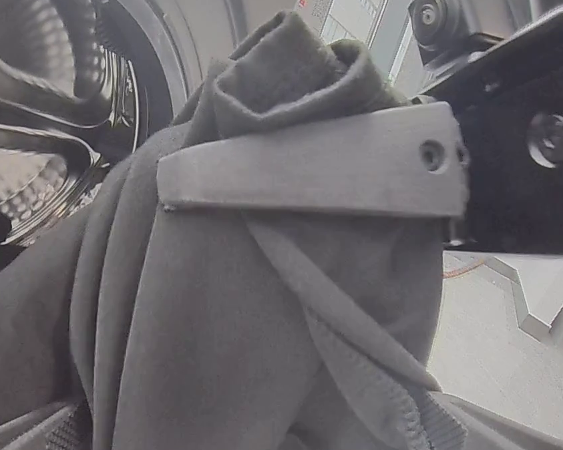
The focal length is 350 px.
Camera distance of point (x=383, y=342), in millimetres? 77 millimetres
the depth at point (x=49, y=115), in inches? 16.5 inches
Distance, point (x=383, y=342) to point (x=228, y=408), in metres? 0.041 metres
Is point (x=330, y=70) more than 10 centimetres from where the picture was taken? nope
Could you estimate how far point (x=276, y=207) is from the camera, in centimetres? 7.4 centimetres
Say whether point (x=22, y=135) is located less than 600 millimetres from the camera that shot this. yep
